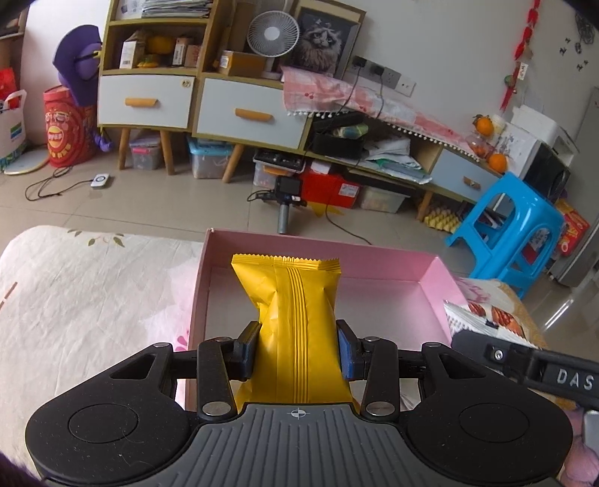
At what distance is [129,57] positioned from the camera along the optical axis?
625 mm

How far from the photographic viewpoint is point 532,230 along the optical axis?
2.532ft

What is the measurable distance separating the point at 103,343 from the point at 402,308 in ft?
0.939

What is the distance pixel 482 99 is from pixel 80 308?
1.648 metres

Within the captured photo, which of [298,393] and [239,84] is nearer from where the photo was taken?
[298,393]

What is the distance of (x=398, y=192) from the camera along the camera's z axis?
1.098m

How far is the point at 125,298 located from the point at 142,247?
0.066 m

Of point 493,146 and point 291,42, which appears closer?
point 291,42

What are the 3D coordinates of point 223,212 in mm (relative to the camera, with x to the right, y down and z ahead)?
(-251, -156, 894)

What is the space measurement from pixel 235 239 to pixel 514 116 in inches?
63.66

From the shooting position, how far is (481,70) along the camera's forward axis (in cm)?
92.6

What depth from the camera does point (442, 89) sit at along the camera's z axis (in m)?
1.020

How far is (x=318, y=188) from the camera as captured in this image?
1038 mm

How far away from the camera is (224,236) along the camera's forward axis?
9.29 inches

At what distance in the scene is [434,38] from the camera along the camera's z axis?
84.6 cm

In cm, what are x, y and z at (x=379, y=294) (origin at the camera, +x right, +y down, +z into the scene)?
(8.6, 3.7, 29.1)

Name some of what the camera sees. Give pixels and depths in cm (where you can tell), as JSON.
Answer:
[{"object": "blue plastic stool", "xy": [513, 232], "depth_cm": 82.2}, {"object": "open pink box", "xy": [393, 260], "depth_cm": 29.2}, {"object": "yellow snack packet", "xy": [292, 296]}, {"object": "stand", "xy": [286, 191], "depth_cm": 84.4}, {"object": "white packet", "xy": [487, 318]}]

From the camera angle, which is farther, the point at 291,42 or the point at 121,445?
the point at 291,42
